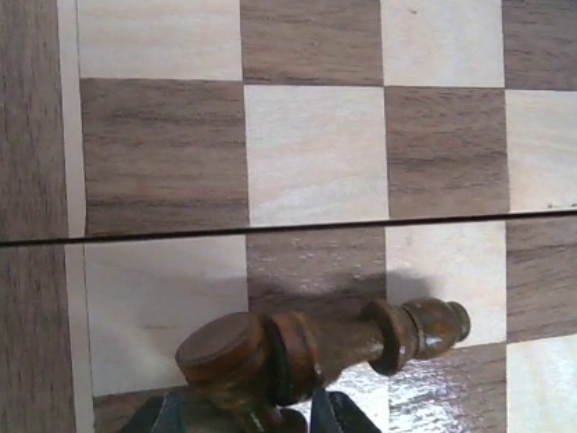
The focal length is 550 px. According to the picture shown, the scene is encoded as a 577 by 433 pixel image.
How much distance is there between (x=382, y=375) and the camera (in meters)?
0.107

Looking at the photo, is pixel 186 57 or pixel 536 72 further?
pixel 536 72

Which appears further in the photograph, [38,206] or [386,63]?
[386,63]

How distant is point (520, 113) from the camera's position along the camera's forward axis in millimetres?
129

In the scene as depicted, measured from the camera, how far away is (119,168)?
9.9 cm

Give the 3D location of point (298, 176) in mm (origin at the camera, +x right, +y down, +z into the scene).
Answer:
(2, -8, 111)

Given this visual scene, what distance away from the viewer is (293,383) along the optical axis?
9.3cm

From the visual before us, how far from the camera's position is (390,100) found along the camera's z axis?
11.7 cm

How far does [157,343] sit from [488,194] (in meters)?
0.080

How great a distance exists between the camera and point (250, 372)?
0.298ft

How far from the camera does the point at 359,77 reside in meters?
0.115

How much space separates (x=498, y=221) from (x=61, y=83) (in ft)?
0.319

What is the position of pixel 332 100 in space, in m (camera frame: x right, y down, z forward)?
(0.009, -0.024, 0.113)

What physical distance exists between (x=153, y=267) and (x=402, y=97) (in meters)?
0.063

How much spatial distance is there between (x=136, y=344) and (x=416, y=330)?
0.175 feet

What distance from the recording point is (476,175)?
125mm

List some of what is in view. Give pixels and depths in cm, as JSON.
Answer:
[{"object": "board", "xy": [6, 167], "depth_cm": 9.2}]

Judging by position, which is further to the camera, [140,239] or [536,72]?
[536,72]
